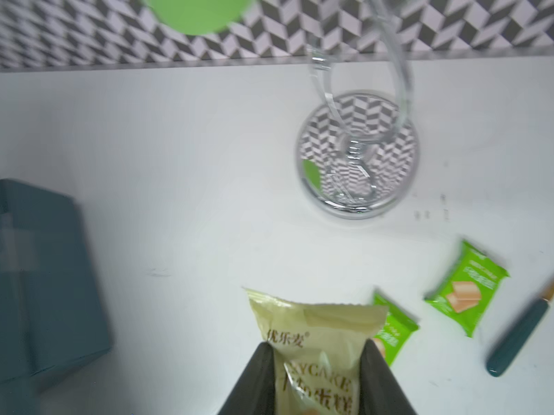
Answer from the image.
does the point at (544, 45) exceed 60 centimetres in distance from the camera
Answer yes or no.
no

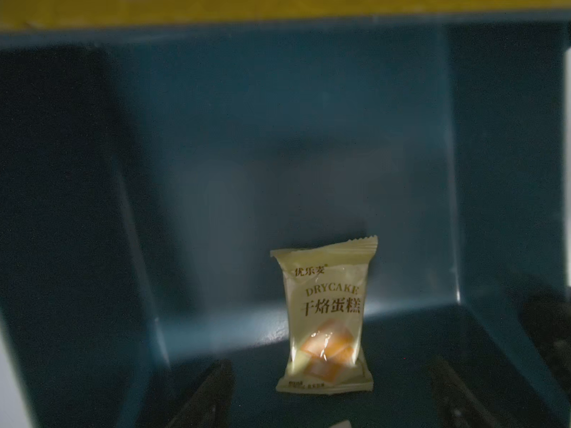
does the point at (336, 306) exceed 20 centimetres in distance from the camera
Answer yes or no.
no

